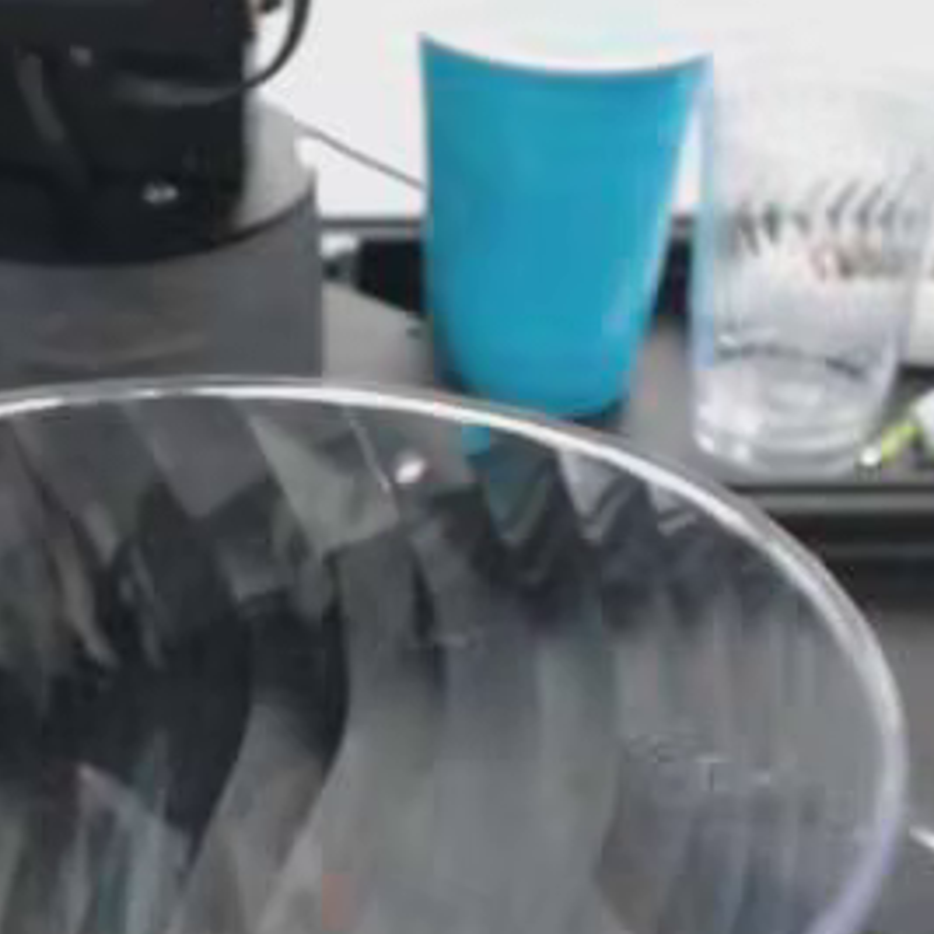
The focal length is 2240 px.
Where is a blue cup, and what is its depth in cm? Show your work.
Location: (554, 145)
Edges: (429, 215), (666, 234)
Apparent size = sqrt((666 - 429)^2 + (234 - 215)^2) = 238 px
Physical size ≈ 6.7 cm
Depth = focal length * physical size / apparent size = 2240 * 6.7 / 238 = 63.1 cm
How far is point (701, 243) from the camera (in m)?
0.634
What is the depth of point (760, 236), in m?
0.613
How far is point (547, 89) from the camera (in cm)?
59.5
